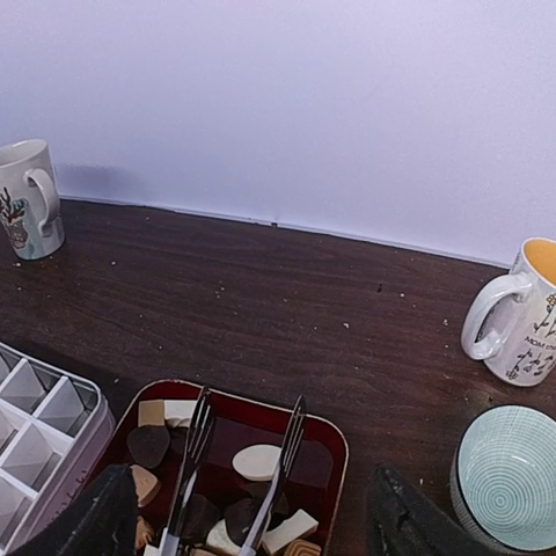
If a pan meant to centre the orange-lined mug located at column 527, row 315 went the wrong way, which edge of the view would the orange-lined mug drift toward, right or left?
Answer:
right
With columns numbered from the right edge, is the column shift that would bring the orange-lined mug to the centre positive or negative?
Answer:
positive
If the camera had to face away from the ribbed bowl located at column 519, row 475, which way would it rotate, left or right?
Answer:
left
